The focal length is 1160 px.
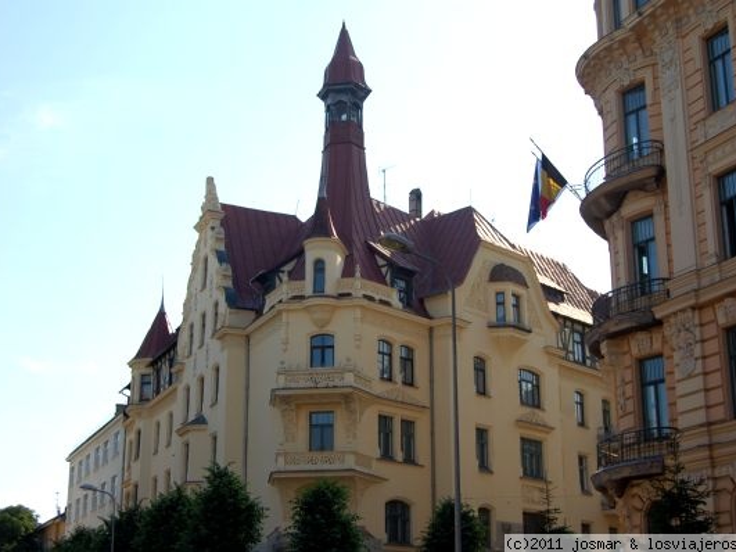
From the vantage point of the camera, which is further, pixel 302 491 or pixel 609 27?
pixel 302 491

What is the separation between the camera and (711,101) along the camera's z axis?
30.1m

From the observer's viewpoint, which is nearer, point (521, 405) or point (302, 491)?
point (302, 491)

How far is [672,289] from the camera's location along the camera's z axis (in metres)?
29.9

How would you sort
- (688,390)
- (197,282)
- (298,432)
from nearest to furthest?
(688,390)
(298,432)
(197,282)

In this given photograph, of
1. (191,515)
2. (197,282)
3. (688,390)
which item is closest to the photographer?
(688,390)

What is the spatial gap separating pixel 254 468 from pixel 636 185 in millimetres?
25583

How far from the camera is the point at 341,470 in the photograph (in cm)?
4690

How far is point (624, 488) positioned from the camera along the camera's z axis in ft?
99.9

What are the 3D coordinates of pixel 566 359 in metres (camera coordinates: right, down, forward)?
(9.92, 4.20, 58.00)

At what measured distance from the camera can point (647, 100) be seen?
32.3 meters

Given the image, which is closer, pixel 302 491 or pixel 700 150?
pixel 700 150

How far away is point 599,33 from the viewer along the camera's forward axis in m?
35.1

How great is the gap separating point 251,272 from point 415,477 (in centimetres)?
1369

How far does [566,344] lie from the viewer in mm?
58905

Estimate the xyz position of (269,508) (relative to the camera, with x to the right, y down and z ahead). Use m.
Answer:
(-4.16, 9.81, 48.84)

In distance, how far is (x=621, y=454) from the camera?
30.4 metres

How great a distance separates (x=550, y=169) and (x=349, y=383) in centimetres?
1513

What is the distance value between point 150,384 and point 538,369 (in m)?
26.7

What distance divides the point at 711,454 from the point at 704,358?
241 cm

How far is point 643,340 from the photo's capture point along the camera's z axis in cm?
3101

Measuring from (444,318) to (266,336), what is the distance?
806 cm

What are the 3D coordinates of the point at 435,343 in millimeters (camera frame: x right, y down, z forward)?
(3088, 3058, 52655)
